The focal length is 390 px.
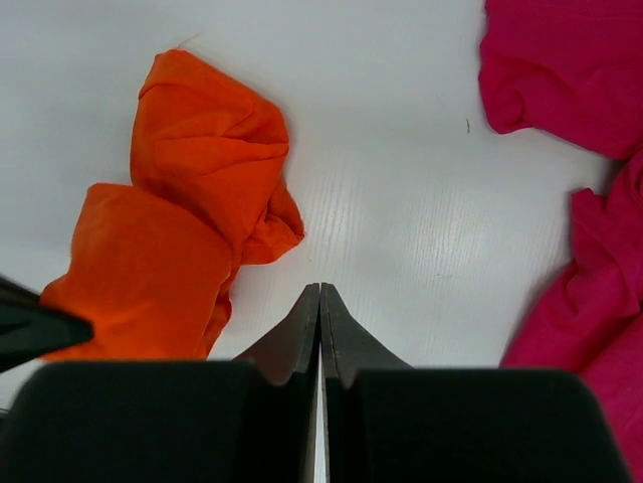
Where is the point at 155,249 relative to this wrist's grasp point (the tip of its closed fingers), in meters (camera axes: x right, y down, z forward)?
(-0.126, -0.016, 0.149)

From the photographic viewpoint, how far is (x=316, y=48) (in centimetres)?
38.1

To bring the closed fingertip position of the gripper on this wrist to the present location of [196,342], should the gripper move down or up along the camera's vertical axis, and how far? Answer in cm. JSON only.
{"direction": "down", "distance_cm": 5.4}

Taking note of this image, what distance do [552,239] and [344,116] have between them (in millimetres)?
233

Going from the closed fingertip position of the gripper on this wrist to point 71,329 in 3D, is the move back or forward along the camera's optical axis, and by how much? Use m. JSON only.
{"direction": "forward", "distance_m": 0.098}

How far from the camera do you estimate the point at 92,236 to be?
0.28 m

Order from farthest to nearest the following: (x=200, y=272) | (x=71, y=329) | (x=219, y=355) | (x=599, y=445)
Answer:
(x=219, y=355)
(x=200, y=272)
(x=71, y=329)
(x=599, y=445)

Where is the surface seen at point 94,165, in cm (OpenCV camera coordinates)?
(-25.1, -9.0, 42.8)

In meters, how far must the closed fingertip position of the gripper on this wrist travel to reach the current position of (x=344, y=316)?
0.04

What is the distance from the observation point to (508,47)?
342 mm

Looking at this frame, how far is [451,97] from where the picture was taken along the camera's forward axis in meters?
0.37

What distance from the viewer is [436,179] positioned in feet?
1.25

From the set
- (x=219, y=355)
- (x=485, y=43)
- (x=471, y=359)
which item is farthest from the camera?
(x=219, y=355)

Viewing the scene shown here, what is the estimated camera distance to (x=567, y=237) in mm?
369

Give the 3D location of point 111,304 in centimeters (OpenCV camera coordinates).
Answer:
(-14.1, 3.8, 26.0)

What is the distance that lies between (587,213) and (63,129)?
53.6cm

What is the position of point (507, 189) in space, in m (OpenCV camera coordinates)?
(0.177, -0.055, 0.372)

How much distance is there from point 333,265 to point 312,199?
7.0 centimetres

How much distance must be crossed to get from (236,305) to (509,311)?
0.924 ft

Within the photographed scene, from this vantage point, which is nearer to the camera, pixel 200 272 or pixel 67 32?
pixel 200 272

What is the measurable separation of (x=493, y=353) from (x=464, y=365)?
0.03 m

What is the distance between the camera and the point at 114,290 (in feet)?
0.87

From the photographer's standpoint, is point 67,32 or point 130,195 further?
point 67,32

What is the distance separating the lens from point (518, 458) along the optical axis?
0.03 meters

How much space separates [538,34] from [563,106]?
0.223 ft

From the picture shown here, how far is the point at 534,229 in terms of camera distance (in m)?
0.37

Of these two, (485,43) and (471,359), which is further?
(471,359)
